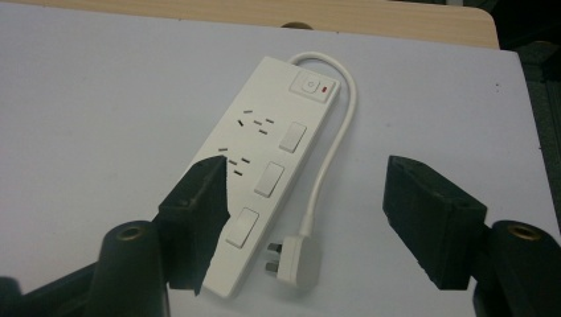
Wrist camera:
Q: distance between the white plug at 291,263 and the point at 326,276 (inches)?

Taking depth into account, the white plug at 291,263 and the point at 326,276 are 2 in apart.

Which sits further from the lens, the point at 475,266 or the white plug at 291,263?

Measured from the camera, the farther of the white plug at 291,263 and the point at 475,266 is the white plug at 291,263.

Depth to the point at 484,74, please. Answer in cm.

The point at 484,74 is at a depth of 30 cm.

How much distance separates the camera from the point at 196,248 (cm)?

The z-distance from the camera to the point at 196,248 is 7 cm.

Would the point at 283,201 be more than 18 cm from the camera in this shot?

yes

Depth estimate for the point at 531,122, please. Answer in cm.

The depth of the point at 531,122 is 27 cm.

